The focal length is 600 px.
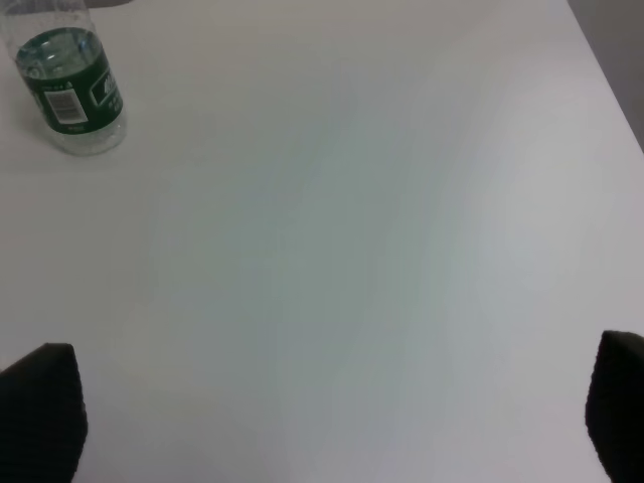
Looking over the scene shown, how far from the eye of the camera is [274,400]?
33.0 cm

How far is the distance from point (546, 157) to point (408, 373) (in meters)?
0.202

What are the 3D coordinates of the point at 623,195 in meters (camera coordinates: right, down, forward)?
(0.204, -0.033, 0.413)

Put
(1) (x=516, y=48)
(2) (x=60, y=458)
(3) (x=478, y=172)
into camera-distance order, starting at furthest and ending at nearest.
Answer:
(1) (x=516, y=48)
(3) (x=478, y=172)
(2) (x=60, y=458)

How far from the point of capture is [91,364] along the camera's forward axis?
34.6cm

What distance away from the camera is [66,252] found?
397 millimetres

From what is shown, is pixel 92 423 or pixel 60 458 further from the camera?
pixel 92 423

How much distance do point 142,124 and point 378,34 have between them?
0.218 m

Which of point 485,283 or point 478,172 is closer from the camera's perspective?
point 485,283

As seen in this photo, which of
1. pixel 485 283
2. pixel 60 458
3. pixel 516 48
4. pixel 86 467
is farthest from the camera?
pixel 516 48

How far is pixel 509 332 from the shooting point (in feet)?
1.153

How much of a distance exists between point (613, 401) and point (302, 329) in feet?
0.841

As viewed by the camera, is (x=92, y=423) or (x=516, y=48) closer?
(x=92, y=423)

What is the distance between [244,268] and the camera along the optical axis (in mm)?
384

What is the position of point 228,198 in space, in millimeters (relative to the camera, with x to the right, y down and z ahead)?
(-63, -32, 421)

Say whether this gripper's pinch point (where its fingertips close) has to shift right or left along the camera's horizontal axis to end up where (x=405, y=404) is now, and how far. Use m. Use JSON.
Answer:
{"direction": "right", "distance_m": 0.041}

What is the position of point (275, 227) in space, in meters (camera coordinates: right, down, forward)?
(-0.030, -0.012, 0.404)

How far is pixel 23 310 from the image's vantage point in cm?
37.0

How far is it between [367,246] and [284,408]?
120 millimetres

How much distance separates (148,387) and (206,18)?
0.361 m

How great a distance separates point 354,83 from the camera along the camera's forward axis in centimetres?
49.4

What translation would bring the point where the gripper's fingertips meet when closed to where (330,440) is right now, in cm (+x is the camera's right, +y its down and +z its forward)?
(0.1, 7.0, 19.6)

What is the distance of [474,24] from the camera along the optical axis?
539 mm

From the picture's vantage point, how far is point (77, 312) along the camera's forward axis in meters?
0.368

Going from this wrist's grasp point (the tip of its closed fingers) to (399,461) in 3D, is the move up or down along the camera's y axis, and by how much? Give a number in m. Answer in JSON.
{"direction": "down", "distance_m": 0.078}

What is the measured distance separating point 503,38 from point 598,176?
16.7cm

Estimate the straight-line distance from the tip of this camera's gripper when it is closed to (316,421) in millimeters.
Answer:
212
